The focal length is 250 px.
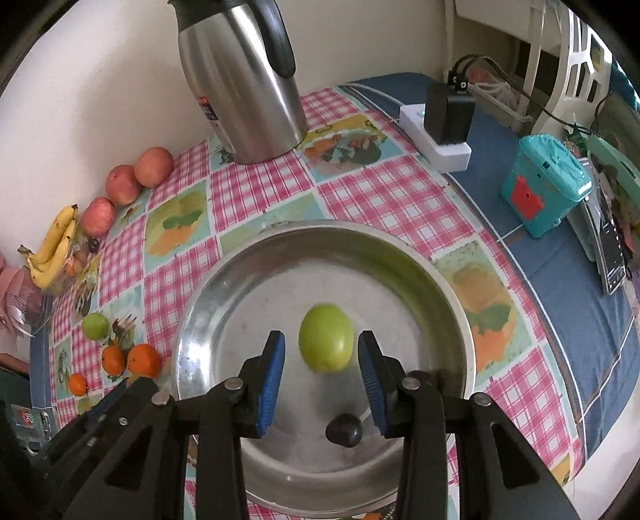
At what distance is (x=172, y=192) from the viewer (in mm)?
314

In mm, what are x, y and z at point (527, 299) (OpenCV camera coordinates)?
(192, 22, 164)

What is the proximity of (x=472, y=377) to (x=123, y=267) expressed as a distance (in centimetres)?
42.2

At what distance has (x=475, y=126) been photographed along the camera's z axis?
261mm

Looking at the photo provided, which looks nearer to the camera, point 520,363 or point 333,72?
point 520,363

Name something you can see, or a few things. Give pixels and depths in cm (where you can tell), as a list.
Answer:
- green fruit [326,344]
- power strip [445,157]: 21.5 cm
- dark plum-like fruit [344,430]: 14.3 cm
- plate [320,225]: 19.6 cm

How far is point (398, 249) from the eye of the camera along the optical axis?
17.5cm

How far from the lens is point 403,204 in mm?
227

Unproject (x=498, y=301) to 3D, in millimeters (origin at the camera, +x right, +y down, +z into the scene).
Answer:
(156, 23, 171)

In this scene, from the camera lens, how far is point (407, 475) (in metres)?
0.041

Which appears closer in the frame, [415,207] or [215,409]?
[215,409]

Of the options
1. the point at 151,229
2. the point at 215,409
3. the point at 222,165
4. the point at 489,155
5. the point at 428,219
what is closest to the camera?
the point at 215,409

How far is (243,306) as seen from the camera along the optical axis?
213 millimetres

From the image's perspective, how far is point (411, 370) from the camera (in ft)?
0.543

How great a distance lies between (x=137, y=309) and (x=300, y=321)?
0.217m

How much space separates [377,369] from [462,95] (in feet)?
0.814

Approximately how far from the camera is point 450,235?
20.4 cm

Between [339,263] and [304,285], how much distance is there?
0.115 ft
